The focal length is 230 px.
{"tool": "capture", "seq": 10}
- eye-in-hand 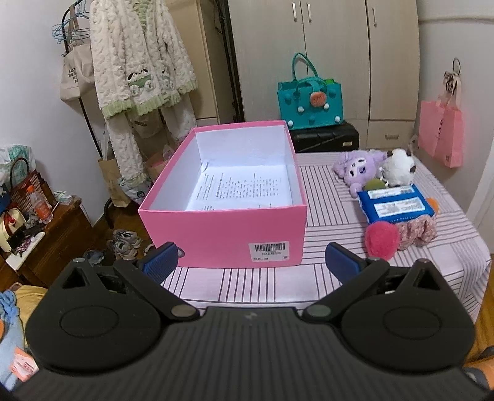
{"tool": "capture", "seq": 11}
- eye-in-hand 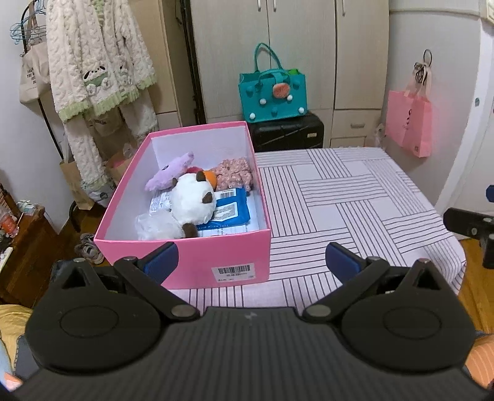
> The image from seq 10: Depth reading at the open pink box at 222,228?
10.4 inches
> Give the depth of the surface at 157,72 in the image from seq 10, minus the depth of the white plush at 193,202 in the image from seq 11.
22.3 inches
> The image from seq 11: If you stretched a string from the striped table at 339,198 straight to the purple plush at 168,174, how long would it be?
12.7 inches
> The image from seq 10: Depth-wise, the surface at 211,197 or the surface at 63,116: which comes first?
the surface at 211,197
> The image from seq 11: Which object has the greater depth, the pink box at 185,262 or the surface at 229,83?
the surface at 229,83
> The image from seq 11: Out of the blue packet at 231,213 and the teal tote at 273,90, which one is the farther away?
the teal tote
